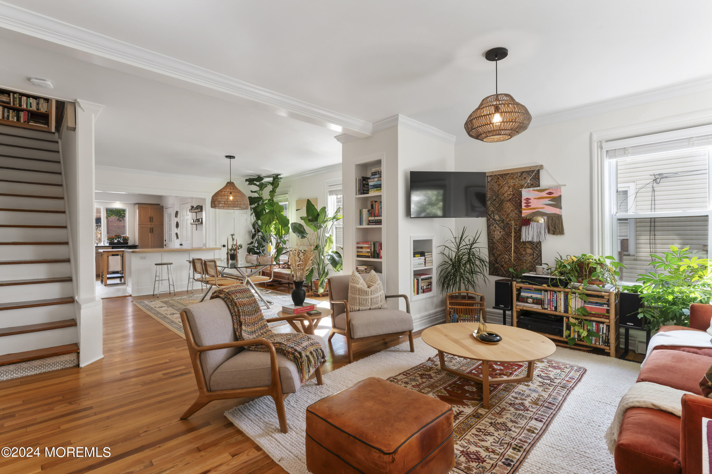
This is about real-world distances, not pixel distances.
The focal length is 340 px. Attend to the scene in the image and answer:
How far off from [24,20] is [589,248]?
531cm

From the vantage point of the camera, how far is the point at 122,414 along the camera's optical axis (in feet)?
7.84

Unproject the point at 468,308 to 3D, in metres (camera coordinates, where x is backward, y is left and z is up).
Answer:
(-4.16, -1.37, -0.87)

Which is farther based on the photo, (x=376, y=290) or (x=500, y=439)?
(x=376, y=290)

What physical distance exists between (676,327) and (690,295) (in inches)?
15.0

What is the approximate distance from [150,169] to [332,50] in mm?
6145

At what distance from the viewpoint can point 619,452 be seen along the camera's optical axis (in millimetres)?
1391

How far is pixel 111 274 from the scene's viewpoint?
988 cm

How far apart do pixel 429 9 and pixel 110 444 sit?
3.34m

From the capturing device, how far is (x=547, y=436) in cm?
209

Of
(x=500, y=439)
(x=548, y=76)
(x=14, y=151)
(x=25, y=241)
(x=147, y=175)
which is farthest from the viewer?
(x=147, y=175)

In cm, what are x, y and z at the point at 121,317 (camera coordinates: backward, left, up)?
(-510, 350, -121)

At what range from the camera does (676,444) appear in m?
1.33

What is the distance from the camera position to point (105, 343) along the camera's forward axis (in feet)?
12.9

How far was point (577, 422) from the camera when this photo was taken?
2232mm

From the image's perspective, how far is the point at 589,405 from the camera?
2.45m

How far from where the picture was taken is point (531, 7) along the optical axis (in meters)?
2.17

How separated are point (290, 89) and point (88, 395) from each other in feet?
10.3

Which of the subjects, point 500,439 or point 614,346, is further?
point 614,346

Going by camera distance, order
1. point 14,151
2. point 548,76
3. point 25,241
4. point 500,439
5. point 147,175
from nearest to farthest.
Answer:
point 500,439, point 548,76, point 25,241, point 14,151, point 147,175

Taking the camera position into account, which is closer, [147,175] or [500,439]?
[500,439]

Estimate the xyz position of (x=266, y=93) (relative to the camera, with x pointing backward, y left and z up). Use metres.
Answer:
(-3.38, 0.88, 1.42)

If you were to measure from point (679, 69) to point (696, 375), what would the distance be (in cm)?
269
